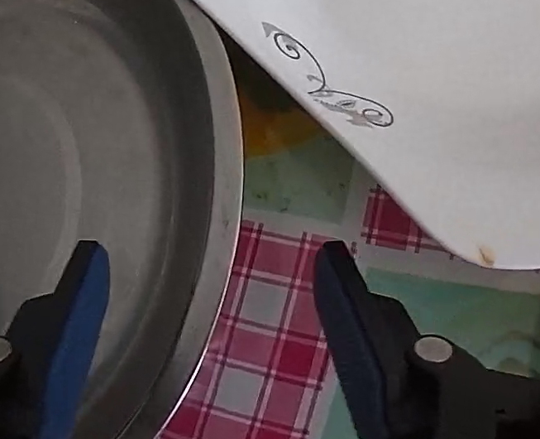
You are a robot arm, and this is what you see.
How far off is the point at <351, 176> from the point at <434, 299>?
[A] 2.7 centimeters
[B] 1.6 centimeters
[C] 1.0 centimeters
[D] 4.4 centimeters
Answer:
[D] 4.4 centimeters
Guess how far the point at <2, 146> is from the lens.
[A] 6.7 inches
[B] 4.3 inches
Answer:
[A] 6.7 inches
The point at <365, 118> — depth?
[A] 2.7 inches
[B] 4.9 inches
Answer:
[B] 4.9 inches
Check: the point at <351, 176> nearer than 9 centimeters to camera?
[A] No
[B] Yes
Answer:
[A] No
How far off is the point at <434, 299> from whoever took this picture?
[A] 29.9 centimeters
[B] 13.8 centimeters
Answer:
[B] 13.8 centimeters
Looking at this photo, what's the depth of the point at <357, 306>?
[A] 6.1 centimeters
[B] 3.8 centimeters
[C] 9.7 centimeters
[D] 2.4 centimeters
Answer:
[C] 9.7 centimeters
